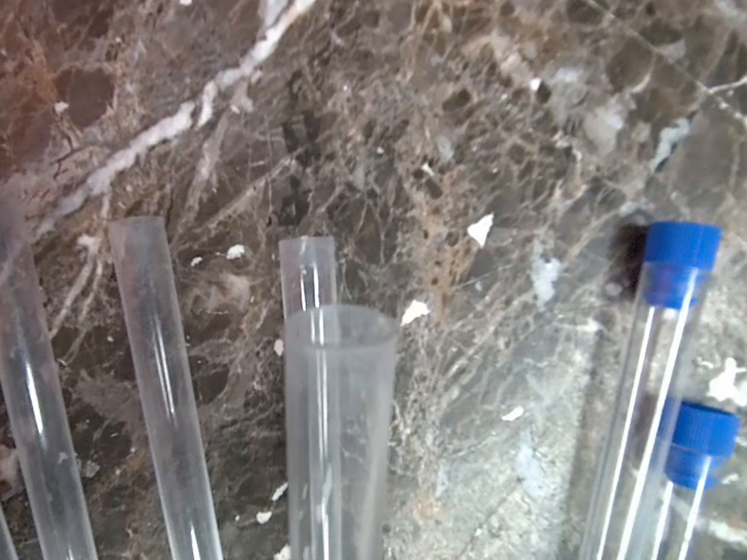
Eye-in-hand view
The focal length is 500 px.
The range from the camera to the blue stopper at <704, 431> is 129 mm.
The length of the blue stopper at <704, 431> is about 21 mm.
